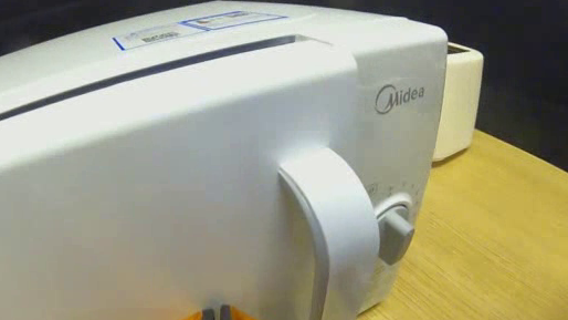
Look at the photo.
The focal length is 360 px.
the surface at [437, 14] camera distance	59.4cm.
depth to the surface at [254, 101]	10.1cm.
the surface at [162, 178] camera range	9.6cm.
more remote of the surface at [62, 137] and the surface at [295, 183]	The surface at [295, 183].
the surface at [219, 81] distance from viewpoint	9.6cm.
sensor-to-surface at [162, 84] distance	9.1cm.
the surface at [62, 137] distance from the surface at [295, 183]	7.0cm.
